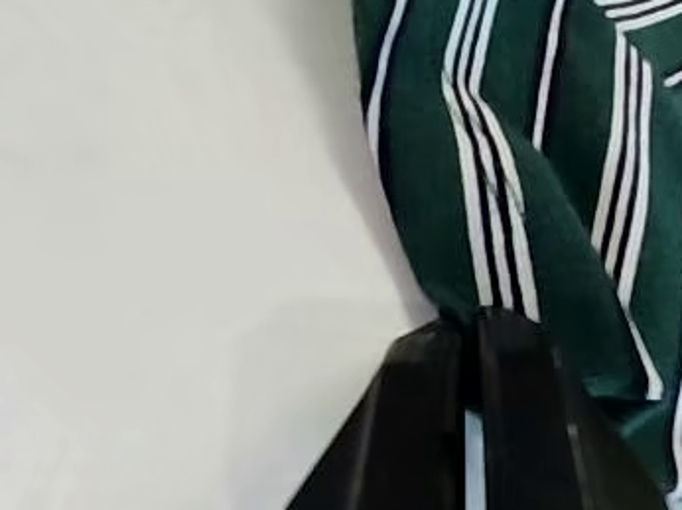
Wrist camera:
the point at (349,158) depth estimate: 12.0 centimeters
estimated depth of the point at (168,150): 11.1 centimeters
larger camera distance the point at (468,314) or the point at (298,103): the point at (298,103)
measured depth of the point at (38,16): 11.7 centimeters
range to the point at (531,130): 11.7 centimeters
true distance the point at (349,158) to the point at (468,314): 4.1 centimeters
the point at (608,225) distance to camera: 11.1 centimeters
